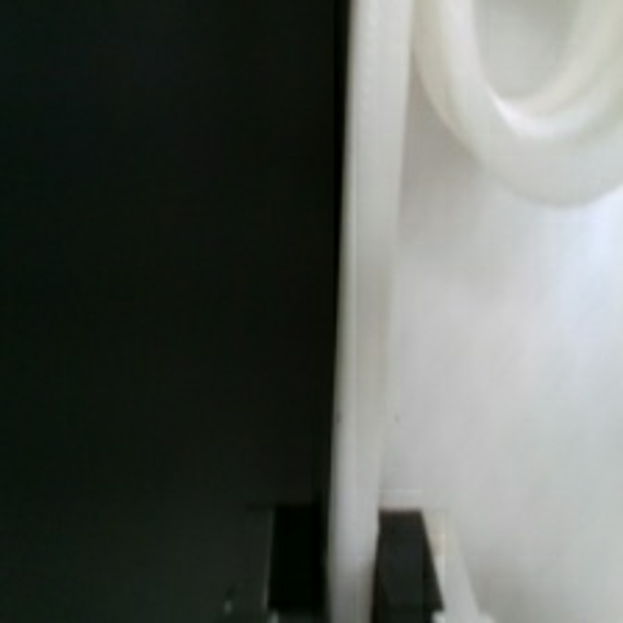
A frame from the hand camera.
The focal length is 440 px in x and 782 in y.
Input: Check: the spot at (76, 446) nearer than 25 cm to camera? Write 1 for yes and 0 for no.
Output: 1
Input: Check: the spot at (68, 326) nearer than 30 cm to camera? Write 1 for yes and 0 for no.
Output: 1
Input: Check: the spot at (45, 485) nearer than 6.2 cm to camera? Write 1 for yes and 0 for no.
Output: 0
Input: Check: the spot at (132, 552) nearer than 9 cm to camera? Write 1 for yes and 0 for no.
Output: 0
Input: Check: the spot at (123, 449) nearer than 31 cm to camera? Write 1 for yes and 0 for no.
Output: 1
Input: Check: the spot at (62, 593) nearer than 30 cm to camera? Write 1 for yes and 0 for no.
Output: 1
